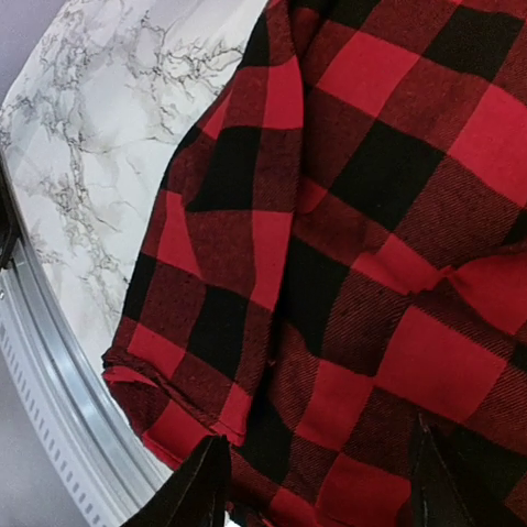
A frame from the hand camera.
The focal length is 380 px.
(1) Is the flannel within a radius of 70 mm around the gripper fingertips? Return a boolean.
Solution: false
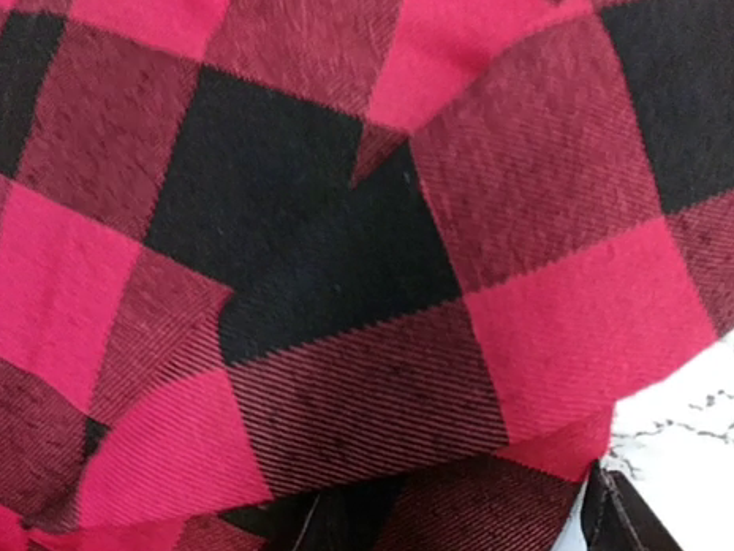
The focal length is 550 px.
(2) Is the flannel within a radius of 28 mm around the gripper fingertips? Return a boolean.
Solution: false
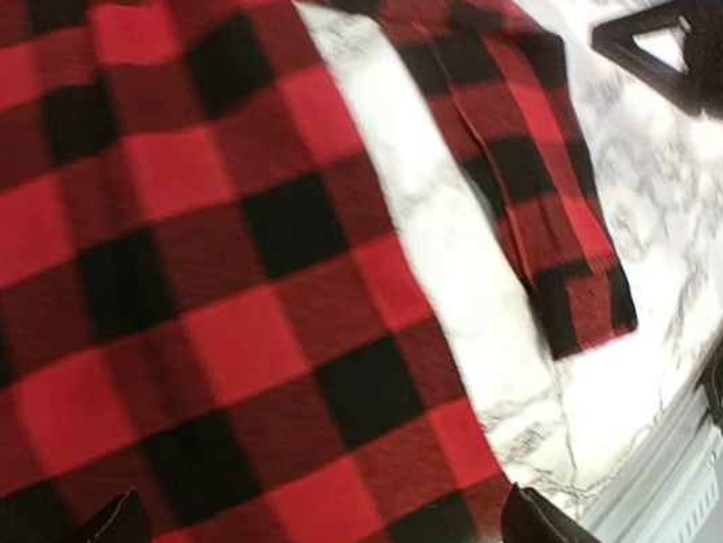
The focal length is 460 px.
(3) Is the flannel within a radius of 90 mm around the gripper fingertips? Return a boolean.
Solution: false
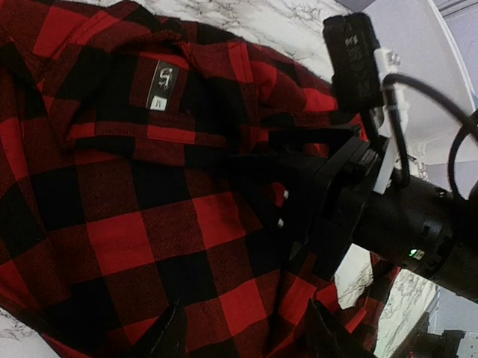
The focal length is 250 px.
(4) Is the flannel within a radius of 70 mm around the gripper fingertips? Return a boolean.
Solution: false
